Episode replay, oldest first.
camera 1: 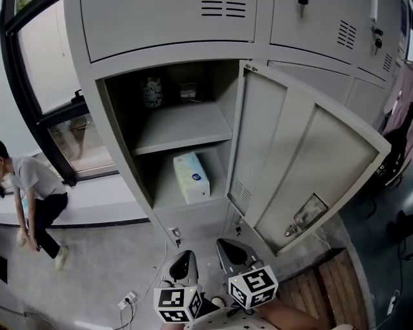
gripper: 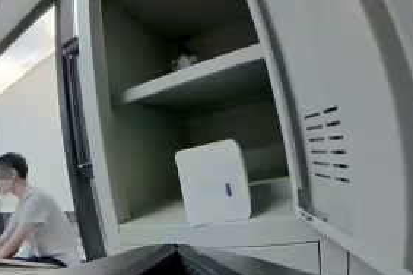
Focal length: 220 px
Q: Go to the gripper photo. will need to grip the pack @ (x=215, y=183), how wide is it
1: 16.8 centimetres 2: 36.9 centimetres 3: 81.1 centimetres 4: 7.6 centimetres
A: 4
